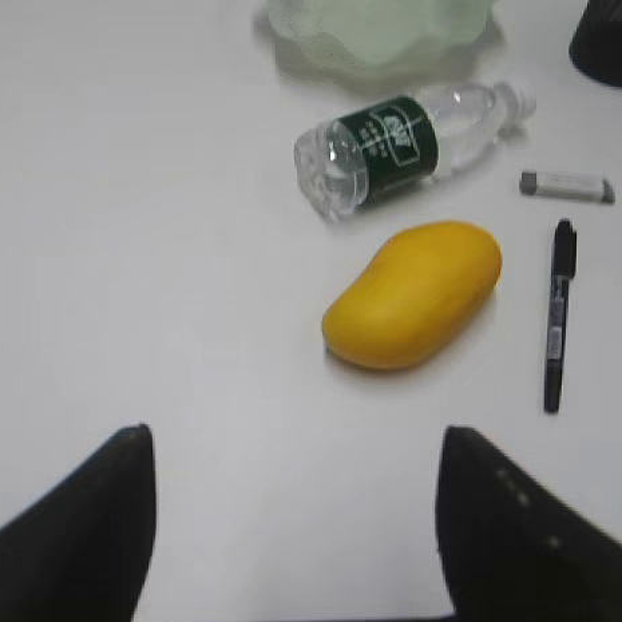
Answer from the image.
### To center the gripper on the yellow mango, go left or right?
right

### How far vertically does the bottle located at (400, 141) sit from the gripper's forward line, in the gripper's own frame (mm)?
up 19

### Need the left-right offset of the bottle located at (400, 141) wrt the fingertips. Use mm.
right 71

### What's the along-axis gap between the gripper tips and the bottle located at (400, 141) (mm)? Number only.
324

### What's the range from the camera to the yellow mango (mm)? Number only.
359

